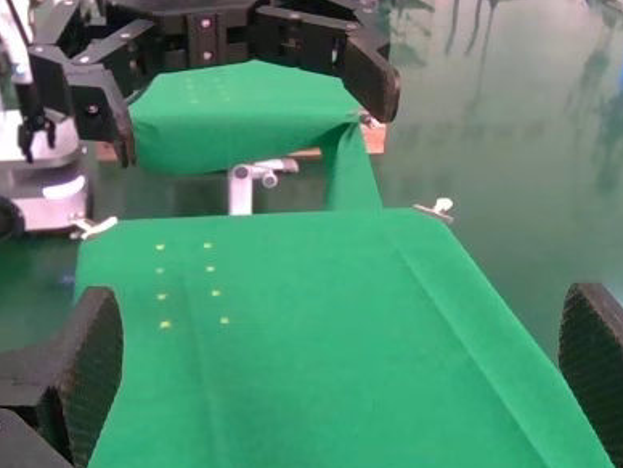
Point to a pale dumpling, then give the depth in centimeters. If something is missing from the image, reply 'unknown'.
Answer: unknown
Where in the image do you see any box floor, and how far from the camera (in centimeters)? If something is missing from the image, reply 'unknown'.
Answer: unknown
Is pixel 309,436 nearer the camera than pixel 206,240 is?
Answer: Yep
